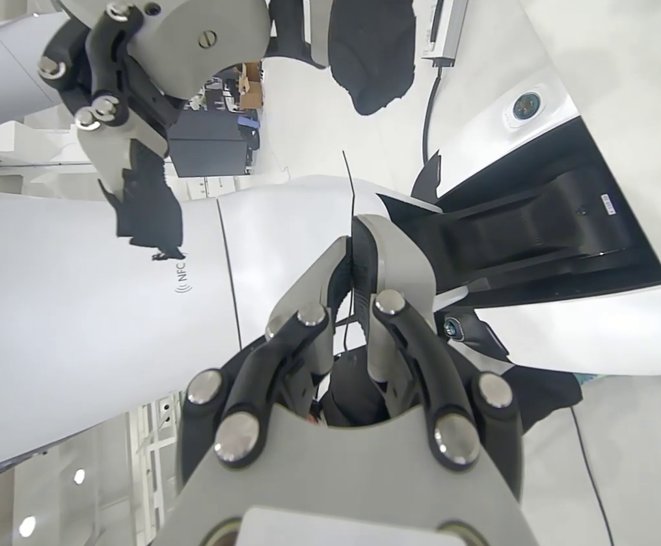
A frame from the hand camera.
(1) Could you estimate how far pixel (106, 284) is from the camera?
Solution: 0.267 m
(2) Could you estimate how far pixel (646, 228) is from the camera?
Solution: 0.176 m
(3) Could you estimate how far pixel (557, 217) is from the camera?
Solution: 0.549 m
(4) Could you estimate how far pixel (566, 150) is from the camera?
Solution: 0.503 m
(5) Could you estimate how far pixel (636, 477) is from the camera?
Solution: 0.790 m
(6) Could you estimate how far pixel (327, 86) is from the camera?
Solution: 1.969 m
